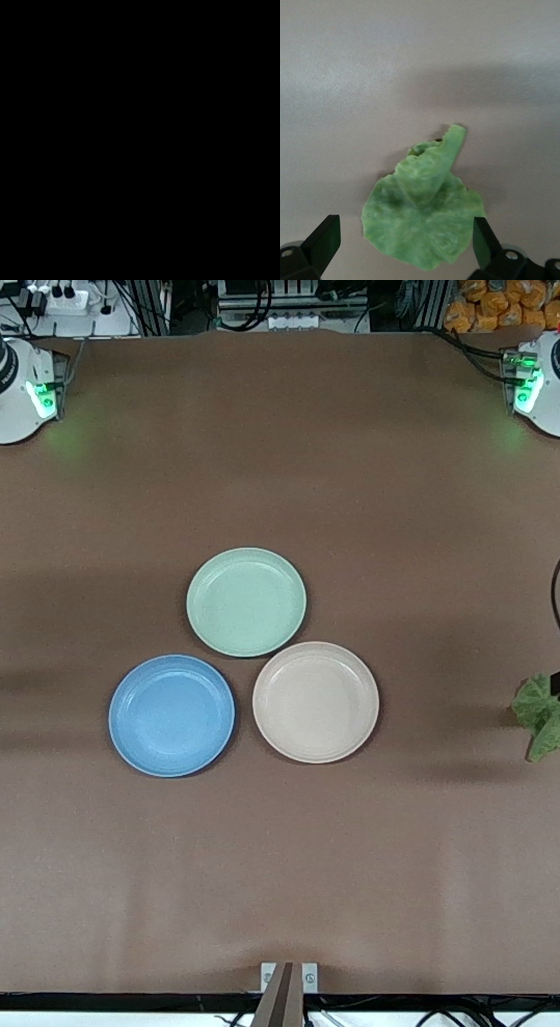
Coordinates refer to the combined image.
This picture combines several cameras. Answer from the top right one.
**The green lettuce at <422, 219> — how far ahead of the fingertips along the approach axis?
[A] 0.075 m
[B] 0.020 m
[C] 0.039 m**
C

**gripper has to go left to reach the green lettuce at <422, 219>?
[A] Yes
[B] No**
B

